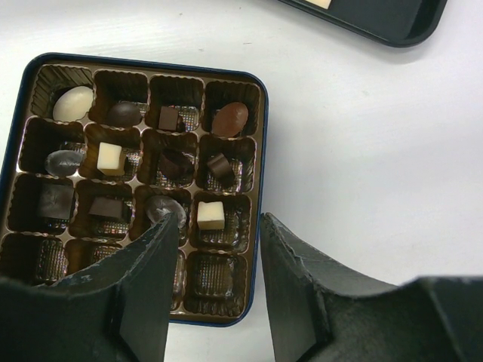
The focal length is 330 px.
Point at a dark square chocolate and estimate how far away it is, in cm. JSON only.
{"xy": [57, 194], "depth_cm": 25.3}
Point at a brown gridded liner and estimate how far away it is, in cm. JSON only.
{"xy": [46, 246], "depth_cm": 25.5}
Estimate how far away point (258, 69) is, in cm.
30.7
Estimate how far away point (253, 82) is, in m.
0.248
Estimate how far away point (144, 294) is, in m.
0.077
